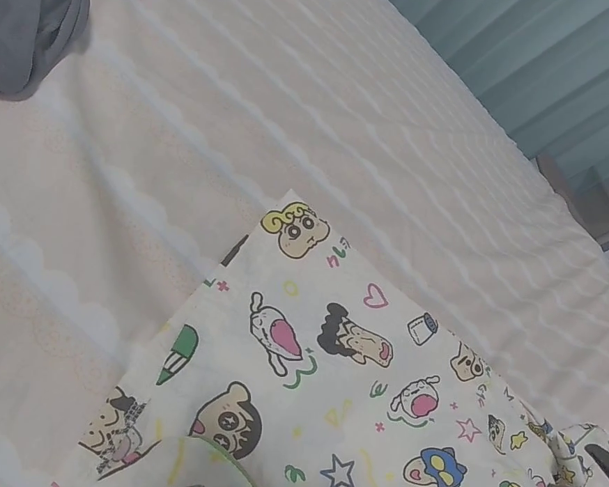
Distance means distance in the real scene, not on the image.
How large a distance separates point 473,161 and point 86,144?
64.9cm

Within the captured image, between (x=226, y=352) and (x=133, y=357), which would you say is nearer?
(x=133, y=357)

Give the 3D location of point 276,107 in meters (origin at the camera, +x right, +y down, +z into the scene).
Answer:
(-0.030, -0.136, 0.364)

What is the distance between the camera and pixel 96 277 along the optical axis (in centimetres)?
18.4

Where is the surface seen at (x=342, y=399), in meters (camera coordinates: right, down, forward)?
(0.023, 0.104, 0.227)

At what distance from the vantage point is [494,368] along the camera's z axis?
34.1 centimetres

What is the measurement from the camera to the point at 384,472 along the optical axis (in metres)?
0.210

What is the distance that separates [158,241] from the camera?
0.711 ft

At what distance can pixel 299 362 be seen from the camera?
221 millimetres

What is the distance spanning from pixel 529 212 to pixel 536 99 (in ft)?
2.718

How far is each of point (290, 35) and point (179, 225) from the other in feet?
1.205

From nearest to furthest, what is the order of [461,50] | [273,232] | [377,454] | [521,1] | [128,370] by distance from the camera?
1. [128,370]
2. [377,454]
3. [273,232]
4. [521,1]
5. [461,50]

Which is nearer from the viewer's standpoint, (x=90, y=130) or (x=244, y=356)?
(x=244, y=356)

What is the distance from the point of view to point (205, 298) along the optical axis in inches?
8.33

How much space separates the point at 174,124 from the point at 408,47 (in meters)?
0.759

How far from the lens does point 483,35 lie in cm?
118.4

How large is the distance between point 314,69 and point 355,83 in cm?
8.0

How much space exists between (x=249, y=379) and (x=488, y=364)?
0.277m

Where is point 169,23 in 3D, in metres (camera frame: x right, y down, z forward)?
(-0.140, -0.223, 0.342)

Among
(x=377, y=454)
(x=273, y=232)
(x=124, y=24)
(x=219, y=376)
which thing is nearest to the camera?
(x=219, y=376)

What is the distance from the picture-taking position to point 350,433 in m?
0.218

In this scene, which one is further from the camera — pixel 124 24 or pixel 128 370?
pixel 124 24

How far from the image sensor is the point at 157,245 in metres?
0.215
